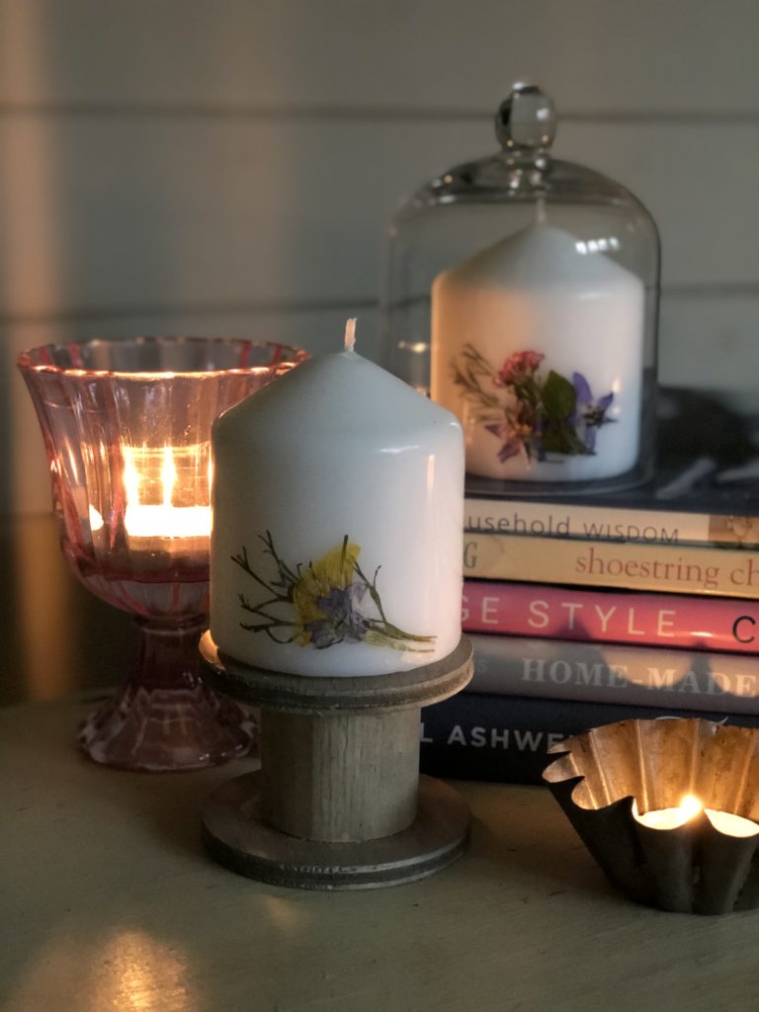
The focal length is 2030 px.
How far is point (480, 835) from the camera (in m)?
0.628
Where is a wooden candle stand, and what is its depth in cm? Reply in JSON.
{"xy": [336, 778], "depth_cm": 60.0}
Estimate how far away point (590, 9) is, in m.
0.813
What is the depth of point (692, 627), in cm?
64.7
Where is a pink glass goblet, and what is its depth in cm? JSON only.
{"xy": [148, 522], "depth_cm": 66.0}
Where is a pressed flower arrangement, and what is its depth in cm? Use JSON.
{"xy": [323, 603], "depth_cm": 57.8}
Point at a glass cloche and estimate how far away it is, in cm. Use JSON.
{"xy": [531, 312], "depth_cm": 67.8}
